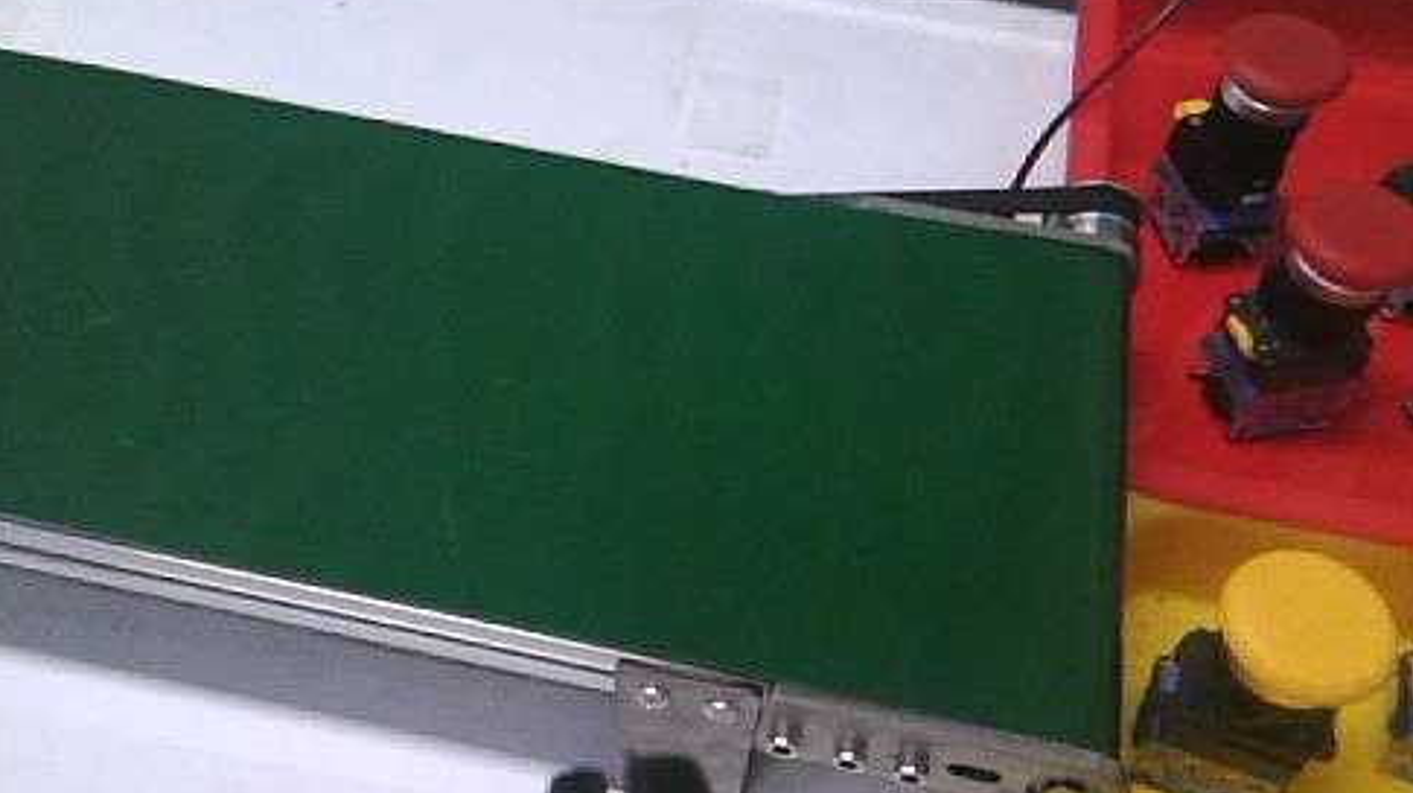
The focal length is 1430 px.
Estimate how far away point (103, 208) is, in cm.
38.5
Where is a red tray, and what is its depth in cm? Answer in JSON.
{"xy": [1364, 476], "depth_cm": 43.1}
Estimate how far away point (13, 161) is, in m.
0.39
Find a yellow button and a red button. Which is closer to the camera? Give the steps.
Yellow button: pixel (1306, 628), depth ≈ 31.6 cm
Red button: pixel (1286, 59), depth ≈ 42.2 cm
Depths: 31.6 < 42.2
Closer to the camera: yellow button
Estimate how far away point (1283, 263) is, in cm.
39.8
